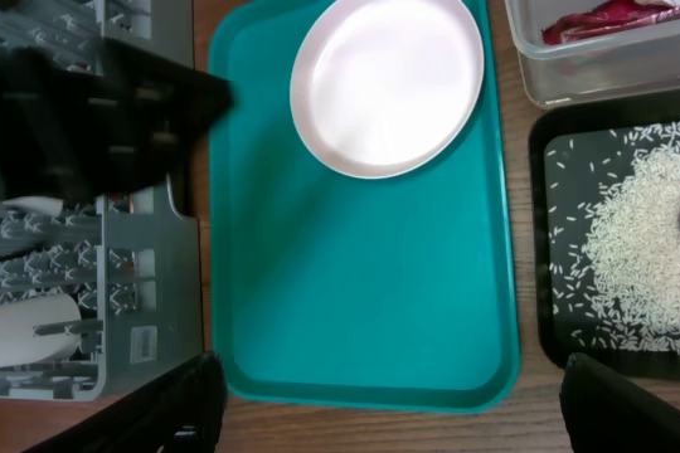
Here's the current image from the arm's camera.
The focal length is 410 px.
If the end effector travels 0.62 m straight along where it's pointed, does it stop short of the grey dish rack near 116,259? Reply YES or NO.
NO.
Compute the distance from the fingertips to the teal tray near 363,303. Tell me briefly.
I'd put it at 0.285 m.
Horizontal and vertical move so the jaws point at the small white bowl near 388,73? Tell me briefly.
Approximately 0.005 m to the left and 0.042 m up.
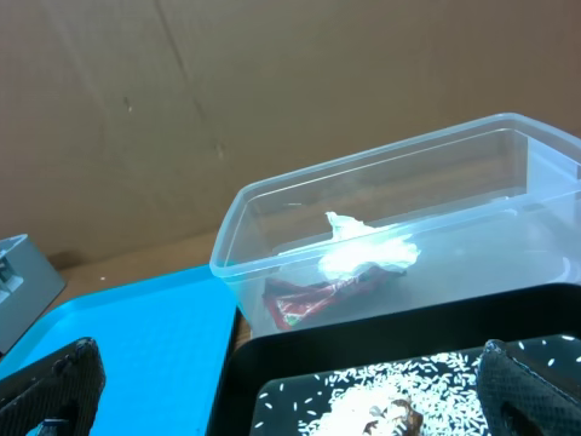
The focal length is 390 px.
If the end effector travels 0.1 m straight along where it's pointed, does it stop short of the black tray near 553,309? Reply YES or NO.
YES.
